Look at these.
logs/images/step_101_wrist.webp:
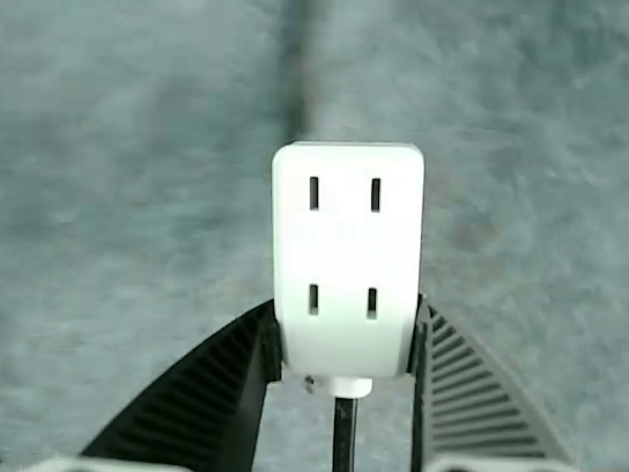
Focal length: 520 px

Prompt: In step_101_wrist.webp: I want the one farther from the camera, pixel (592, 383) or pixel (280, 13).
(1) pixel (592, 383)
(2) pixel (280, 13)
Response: (1) pixel (592, 383)

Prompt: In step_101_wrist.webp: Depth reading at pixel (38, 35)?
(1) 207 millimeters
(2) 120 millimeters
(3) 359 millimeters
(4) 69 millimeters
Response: (2) 120 millimeters

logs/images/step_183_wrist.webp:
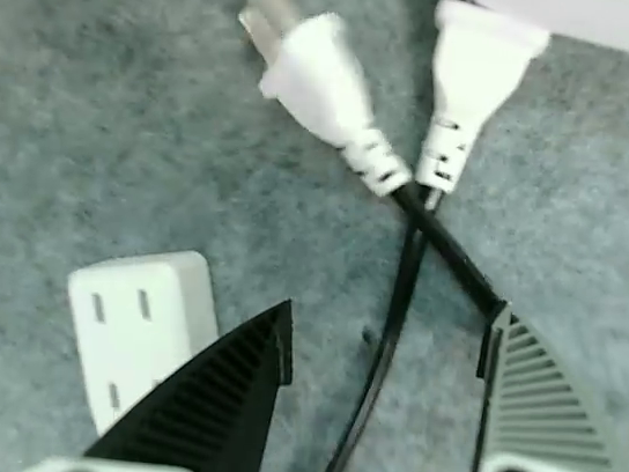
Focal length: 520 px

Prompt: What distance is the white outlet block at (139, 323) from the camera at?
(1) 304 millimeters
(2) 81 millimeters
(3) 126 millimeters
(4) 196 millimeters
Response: (3) 126 millimeters

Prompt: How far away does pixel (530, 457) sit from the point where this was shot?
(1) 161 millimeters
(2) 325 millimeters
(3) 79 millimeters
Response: (3) 79 millimeters

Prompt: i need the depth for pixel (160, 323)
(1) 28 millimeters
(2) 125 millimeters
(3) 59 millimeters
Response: (2) 125 millimeters

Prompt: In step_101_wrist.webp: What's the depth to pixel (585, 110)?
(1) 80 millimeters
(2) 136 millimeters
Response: (2) 136 millimeters

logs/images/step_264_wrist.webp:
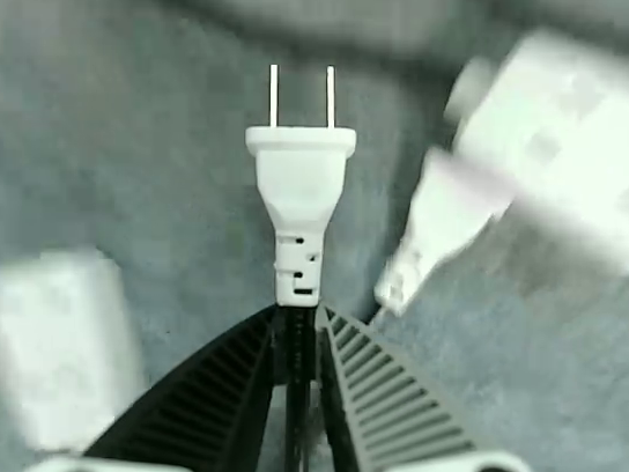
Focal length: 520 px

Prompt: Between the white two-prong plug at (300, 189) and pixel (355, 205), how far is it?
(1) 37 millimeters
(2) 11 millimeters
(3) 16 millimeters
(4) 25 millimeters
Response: (1) 37 millimeters

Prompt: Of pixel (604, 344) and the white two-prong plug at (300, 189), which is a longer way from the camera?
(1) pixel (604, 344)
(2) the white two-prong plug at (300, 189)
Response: (1) pixel (604, 344)

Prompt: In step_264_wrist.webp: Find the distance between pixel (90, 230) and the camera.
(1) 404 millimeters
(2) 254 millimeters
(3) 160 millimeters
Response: (3) 160 millimeters

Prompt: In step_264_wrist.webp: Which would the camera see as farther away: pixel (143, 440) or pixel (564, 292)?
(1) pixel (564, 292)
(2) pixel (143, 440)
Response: (1) pixel (564, 292)

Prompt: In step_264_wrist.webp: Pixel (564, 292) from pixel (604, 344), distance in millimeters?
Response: 17 millimeters

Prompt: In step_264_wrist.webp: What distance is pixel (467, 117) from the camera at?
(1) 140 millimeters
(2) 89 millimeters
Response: (1) 140 millimeters

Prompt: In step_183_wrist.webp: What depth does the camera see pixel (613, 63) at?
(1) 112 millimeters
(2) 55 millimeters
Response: (1) 112 millimeters

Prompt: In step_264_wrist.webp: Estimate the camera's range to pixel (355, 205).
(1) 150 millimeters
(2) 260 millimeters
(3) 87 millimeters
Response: (1) 150 millimeters

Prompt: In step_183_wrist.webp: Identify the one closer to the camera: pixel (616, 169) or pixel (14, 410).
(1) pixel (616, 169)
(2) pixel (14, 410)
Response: (1) pixel (616, 169)

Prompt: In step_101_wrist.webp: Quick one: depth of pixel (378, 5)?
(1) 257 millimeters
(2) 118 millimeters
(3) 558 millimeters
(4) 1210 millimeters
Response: (2) 118 millimeters

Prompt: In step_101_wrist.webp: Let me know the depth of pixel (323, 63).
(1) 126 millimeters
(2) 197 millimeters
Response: (1) 126 millimeters

